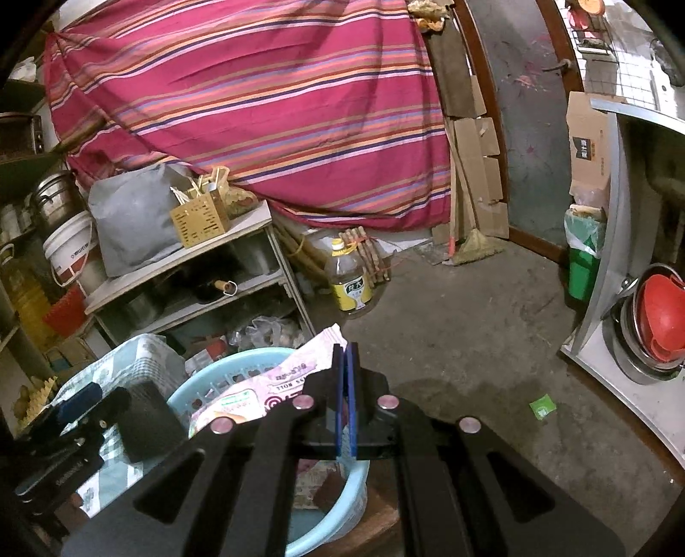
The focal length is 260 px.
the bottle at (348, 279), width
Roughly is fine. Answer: That'd be about 15 cm.
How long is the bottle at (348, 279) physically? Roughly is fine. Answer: 31 cm.
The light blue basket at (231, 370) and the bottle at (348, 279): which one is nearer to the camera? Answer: The nearer one is the light blue basket.
